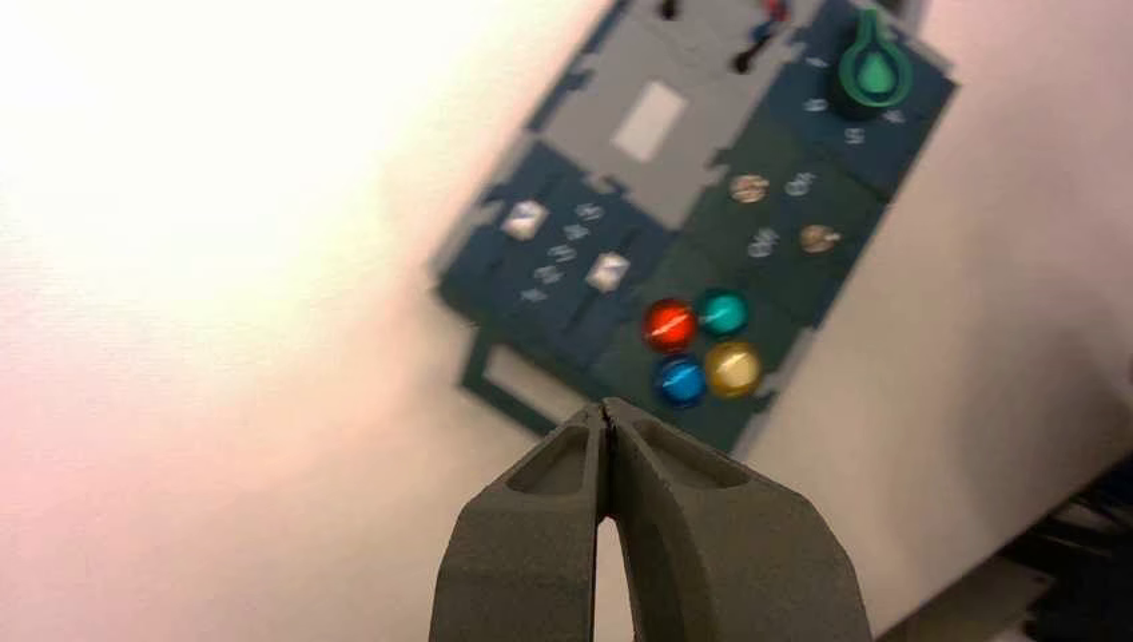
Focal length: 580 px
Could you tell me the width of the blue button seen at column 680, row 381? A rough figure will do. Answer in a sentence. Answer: It measures about 1 inch.
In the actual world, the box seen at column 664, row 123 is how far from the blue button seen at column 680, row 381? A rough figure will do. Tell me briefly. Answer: Close to 6 inches.
